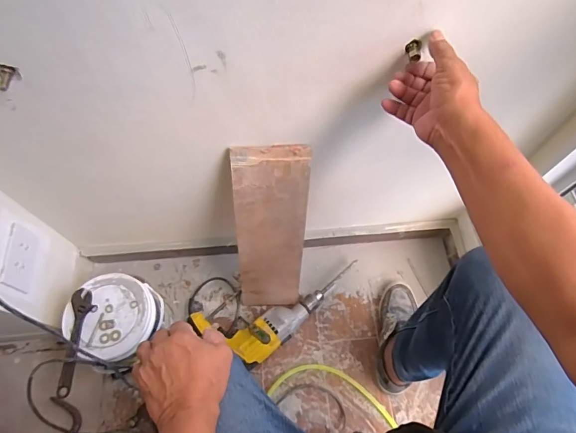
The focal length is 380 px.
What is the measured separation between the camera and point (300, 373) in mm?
899

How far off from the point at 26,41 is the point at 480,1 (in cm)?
51.8

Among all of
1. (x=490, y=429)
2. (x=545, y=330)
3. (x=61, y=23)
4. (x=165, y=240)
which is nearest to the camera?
(x=545, y=330)

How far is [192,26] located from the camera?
0.42 metres

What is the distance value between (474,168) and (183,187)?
543 mm

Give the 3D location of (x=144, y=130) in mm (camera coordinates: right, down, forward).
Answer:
(-220, -131, 580)

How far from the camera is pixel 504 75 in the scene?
0.56 meters

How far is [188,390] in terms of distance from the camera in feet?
1.35

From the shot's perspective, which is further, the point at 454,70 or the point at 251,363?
the point at 251,363

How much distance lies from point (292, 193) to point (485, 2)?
39.0cm

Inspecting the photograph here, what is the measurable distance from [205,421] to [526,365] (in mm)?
383

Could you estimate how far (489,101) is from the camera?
0.59 m

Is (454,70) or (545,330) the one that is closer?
(545,330)

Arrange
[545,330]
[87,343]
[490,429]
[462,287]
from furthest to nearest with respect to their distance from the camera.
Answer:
[87,343] → [462,287] → [490,429] → [545,330]

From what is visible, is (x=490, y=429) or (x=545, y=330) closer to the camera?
(x=545, y=330)

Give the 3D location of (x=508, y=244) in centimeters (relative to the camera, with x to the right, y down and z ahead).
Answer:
(20.3, 2.6, 34.8)

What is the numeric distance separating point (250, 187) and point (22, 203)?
44.9 cm

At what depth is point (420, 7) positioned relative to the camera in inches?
17.11

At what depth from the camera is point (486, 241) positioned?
0.37 m

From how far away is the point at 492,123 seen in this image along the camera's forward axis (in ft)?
1.26

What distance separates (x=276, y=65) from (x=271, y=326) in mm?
591

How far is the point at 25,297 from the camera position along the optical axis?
0.72 m

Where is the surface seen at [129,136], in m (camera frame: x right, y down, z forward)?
(-0.247, -0.124, 0.588)
